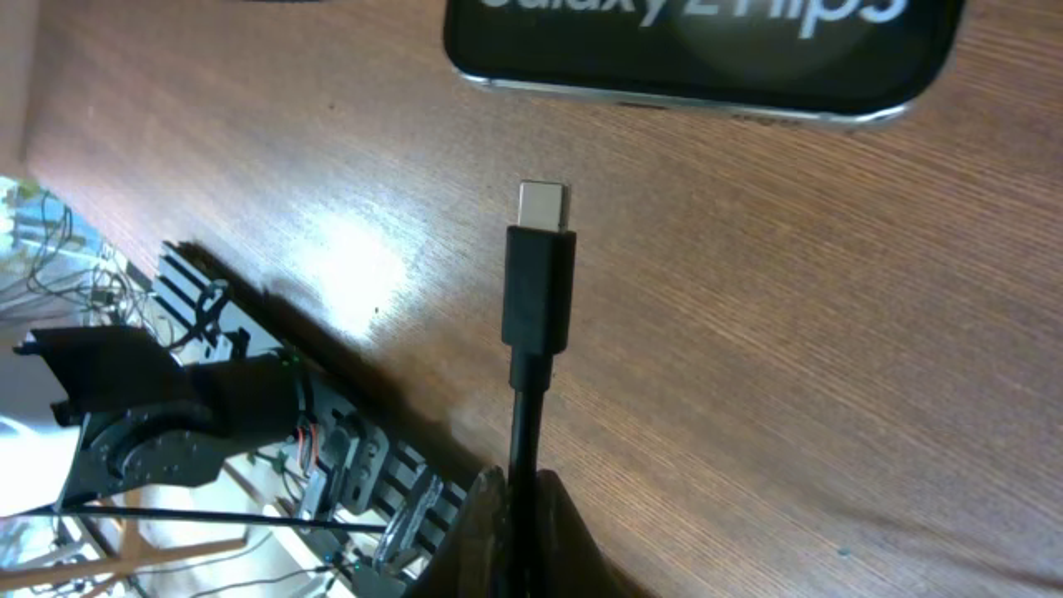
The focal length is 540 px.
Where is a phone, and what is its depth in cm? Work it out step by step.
Position in the image: (791, 60)
Edges: (454, 63), (944, 63)
Size in the image = 944 - 454 = 490 px
Physical size: about 6.6 cm
Distance from the camera = focal length * physical size / size in the image = 540 * 6.6 / 490 = 7.3 cm
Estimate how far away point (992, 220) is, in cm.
21.2
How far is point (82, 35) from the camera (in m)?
0.57
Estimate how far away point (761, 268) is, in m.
0.25
